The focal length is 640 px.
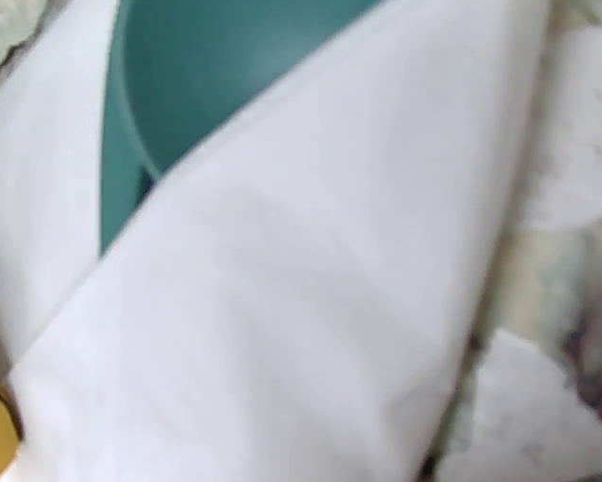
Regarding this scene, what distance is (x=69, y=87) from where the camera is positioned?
0.104 metres

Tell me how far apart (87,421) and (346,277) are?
0.061 meters

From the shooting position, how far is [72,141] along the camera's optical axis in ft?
0.343

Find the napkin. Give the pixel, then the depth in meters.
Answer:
(255, 363), 0.074 meters

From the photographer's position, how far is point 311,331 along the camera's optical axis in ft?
0.228

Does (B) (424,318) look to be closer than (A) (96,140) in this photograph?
Yes

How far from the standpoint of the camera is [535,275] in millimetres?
66

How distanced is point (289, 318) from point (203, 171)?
0.74 inches

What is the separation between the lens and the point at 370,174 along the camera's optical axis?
2.43 inches

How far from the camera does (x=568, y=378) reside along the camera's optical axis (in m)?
0.064

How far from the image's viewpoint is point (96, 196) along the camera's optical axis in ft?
0.333

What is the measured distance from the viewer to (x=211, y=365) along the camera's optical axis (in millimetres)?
78

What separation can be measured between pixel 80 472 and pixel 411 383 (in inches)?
2.76

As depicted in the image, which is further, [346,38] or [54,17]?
[54,17]

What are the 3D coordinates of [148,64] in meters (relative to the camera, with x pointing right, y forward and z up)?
(-0.017, 0.068, 0.020)

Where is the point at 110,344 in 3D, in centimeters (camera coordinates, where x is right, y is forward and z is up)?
(-2.8, 9.3, -1.5)

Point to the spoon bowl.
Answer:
(255, 30)

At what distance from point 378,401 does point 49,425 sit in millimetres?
76

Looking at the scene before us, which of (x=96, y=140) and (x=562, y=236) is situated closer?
(x=562, y=236)
